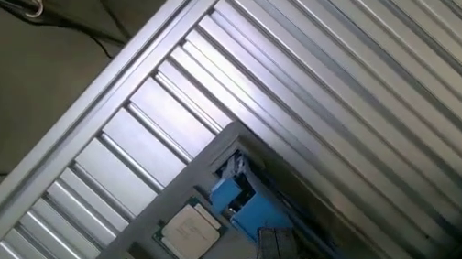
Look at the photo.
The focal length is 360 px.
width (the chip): 49 millimeters
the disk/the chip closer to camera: The disk
